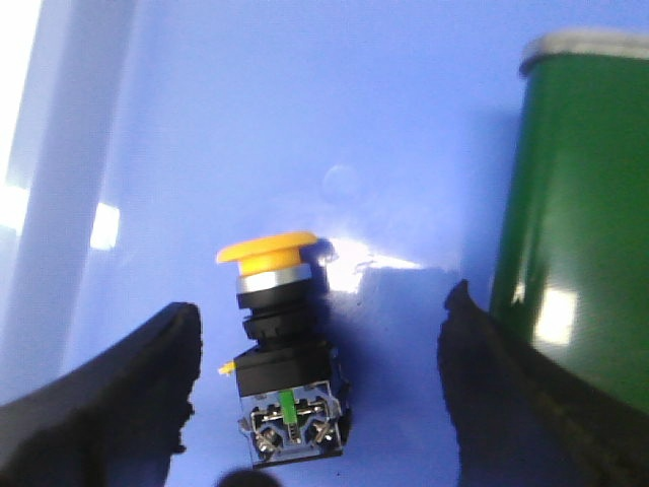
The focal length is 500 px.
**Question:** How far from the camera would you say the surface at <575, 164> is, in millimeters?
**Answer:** I'd say 129 millimeters.

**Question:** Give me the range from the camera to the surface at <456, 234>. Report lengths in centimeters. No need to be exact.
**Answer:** It's roughly 20 centimeters from the lens.

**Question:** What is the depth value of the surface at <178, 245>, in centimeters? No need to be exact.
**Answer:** Around 22 centimeters.

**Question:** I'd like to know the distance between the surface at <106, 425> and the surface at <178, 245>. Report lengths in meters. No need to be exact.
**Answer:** About 0.15 meters apart.

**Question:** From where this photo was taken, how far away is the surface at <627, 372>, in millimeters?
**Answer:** Estimated at 124 millimeters.

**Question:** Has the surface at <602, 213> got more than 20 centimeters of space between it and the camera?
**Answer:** nope

